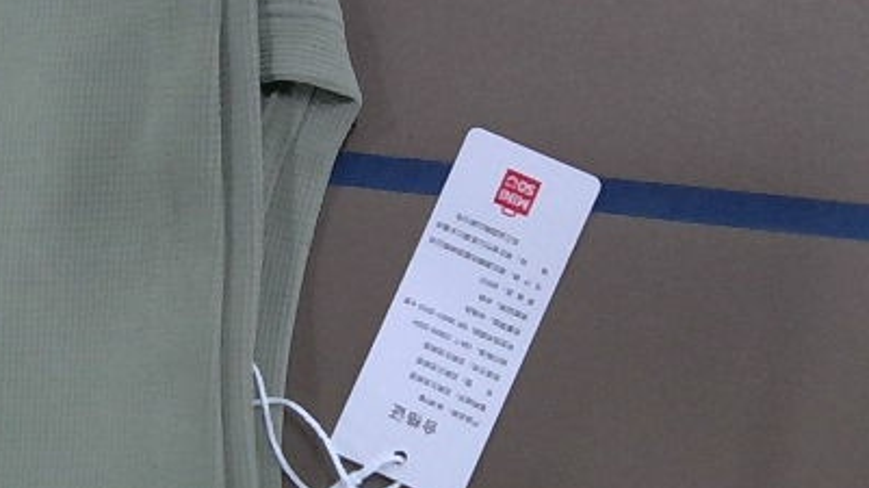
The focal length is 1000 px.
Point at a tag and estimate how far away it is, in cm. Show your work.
Position in the image: (510, 215)
Endpoints: (398, 285), (529, 344)
Span in the image = sqrt((529 - 398)^2 + (344 - 285)^2) = 144 px
True span ≈ 4.0 cm
Distance from the camera = focal length * true span / span in the image = 1000 * 4.0 / 144 = 27.8 cm
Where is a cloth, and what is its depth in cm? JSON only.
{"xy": [42, 90], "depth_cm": 28.8}
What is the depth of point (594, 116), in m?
0.28
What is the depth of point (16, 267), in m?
0.29
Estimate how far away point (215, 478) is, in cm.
27.5
